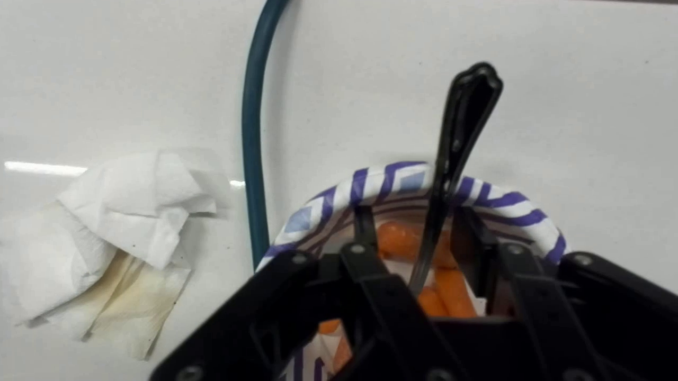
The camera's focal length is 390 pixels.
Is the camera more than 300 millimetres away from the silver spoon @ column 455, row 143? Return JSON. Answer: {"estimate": false}
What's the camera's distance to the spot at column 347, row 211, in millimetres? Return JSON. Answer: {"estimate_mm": 163}
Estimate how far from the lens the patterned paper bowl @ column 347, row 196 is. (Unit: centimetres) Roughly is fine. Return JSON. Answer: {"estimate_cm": 16}
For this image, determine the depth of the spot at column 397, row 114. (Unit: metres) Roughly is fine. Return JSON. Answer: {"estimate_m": 0.19}
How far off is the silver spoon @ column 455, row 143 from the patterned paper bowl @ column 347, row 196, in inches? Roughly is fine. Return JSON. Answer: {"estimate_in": 2}
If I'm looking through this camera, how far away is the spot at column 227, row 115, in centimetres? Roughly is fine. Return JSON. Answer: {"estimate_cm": 19}
